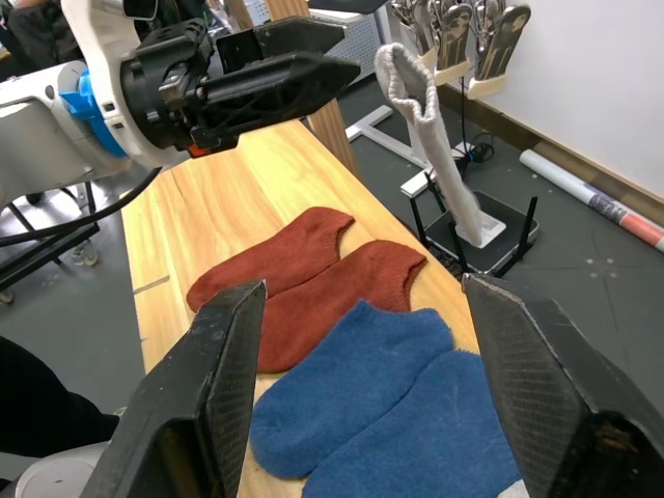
1. How far apart are the surface at 174,280 and the surface at 256,294 in real space, point to point? Tell me briefly.
Straight-line distance, the surface at 174,280 to the surface at 256,294: 40.4cm.
2. Which one is more distant from the lens: the surface at 165,270 or the surface at 256,294? Answer in a sentence.
Of the surface at 165,270 and the surface at 256,294, the one with the larger depth is the surface at 165,270.
3. What distance is the surface at 174,280 from the camera at? Answer in a sentence.
Looking through the camera, the surface at 174,280 is about 46.4cm away.
4. Please tell me whether the surface at 429,327 or the surface at 257,87 is farther from the camera. Answer in a sentence.
Between the surface at 429,327 and the surface at 257,87, the one lying at greater depth is the surface at 429,327.
